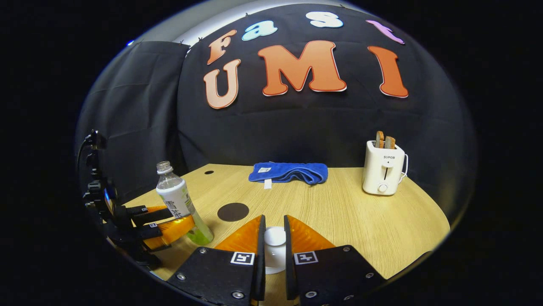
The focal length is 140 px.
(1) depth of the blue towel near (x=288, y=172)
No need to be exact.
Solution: The camera sees the blue towel near (x=288, y=172) at a depth of 54 cm.
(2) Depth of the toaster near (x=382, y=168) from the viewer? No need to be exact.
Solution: In this image, the depth of the toaster near (x=382, y=168) is roughly 29 cm.
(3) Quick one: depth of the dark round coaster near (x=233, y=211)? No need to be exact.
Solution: In camera coordinates, the dark round coaster near (x=233, y=211) has a depth of 36 cm.
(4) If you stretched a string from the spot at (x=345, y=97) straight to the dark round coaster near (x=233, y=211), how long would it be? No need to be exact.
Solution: From the spot at (x=345, y=97) to the dark round coaster near (x=233, y=211) it is 61 cm.
